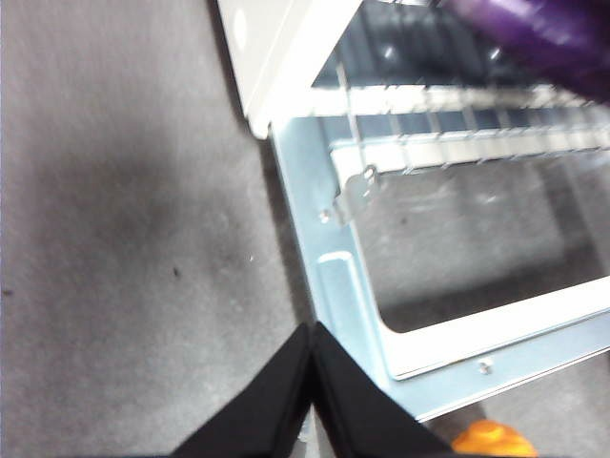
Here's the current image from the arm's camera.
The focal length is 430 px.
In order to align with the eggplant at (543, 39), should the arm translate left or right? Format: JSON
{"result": "right"}
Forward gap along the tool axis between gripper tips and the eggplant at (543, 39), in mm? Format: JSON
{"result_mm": 171}
